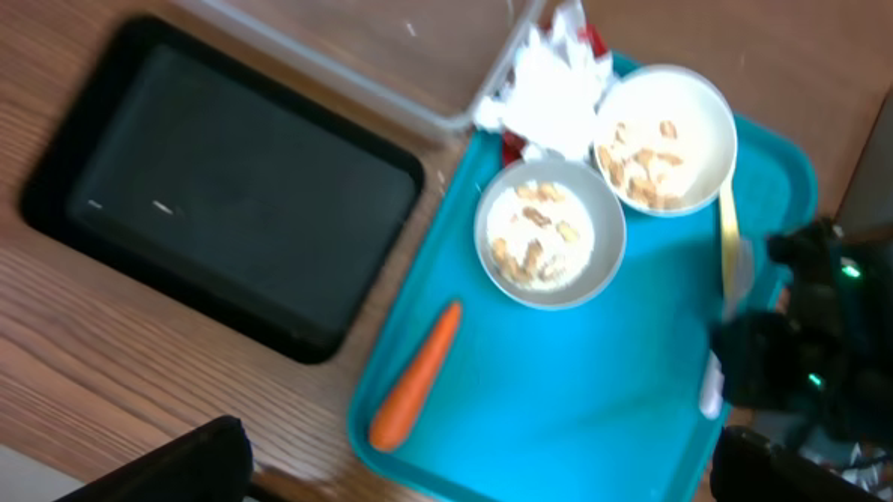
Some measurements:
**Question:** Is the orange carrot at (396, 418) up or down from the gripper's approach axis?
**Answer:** down

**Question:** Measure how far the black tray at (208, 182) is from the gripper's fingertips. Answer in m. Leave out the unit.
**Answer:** 0.406

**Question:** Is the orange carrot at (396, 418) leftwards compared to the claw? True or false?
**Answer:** True

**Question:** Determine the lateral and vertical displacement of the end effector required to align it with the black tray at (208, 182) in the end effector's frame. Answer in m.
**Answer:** left: 0.232, down: 0.041

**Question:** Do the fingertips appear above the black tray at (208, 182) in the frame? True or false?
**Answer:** False

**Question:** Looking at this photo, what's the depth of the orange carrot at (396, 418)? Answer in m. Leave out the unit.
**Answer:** 0.395

